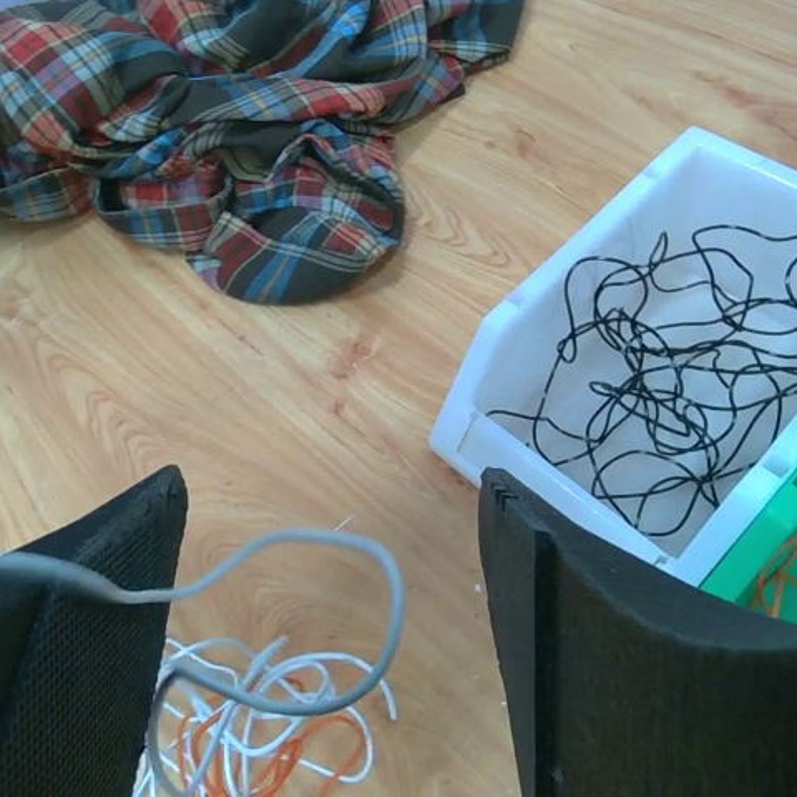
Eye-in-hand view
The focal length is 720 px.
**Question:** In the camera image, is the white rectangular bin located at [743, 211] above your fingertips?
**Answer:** Yes.

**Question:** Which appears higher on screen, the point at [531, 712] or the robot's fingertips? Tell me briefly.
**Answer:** The robot's fingertips are higher in the image.

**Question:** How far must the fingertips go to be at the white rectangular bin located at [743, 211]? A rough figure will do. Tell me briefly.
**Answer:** About 26 cm.

